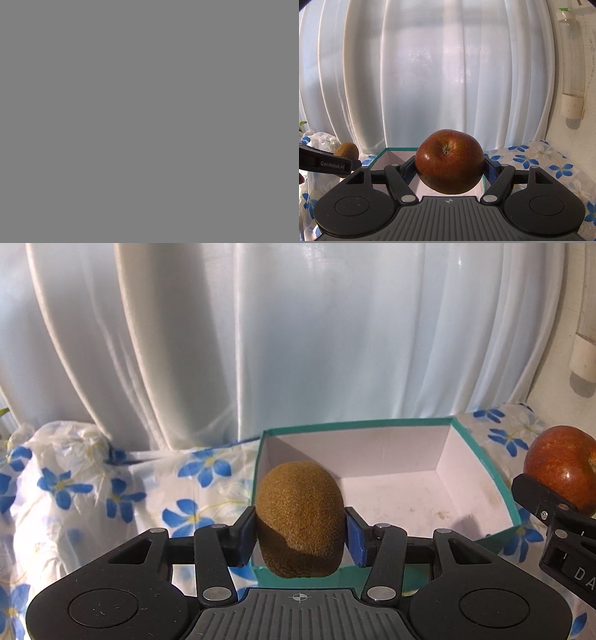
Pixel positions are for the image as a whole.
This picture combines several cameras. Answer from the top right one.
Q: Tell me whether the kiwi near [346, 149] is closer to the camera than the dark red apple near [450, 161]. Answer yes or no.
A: no
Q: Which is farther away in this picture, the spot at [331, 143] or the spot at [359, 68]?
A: the spot at [331, 143]
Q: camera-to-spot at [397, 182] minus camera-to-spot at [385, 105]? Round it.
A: -36 centimeters
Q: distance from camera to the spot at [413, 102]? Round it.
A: 46 centimeters
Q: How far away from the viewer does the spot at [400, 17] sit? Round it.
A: 34 centimeters
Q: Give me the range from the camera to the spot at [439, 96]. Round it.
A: 47 centimeters
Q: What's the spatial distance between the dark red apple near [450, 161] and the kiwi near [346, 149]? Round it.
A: 17 centimeters
